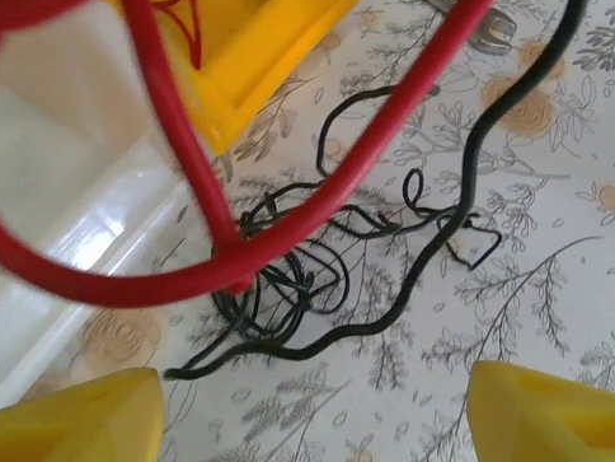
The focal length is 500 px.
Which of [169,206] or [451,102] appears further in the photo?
[451,102]

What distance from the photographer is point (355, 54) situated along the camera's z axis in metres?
0.255

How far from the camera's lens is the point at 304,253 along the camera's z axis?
0.678ft

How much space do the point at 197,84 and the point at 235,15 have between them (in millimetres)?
100

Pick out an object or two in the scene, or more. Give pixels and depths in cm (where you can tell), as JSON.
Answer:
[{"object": "floral desk", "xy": [605, 259], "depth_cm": 22.9}, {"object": "red cable", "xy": [179, 131]}, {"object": "white tray", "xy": [14, 329], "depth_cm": 14.1}, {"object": "yellow bin", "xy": [275, 23], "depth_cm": 19.9}]

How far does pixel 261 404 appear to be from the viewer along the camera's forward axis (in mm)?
181

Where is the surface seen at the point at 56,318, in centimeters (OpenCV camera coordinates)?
(-7.5, 2.6, 14.8)

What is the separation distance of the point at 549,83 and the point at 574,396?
239mm

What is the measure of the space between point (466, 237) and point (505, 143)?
0.197ft

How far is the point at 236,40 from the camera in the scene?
186 millimetres

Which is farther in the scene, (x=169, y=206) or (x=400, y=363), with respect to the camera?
(x=400, y=363)

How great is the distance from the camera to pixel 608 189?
245 mm

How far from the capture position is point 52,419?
0.074 metres

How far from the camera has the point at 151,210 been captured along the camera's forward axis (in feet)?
0.549

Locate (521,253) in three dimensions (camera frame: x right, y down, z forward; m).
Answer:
(0.096, 0.010, 0.223)

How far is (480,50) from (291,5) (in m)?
0.122

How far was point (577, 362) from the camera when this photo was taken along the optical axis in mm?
206

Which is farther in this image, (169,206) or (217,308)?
(217,308)
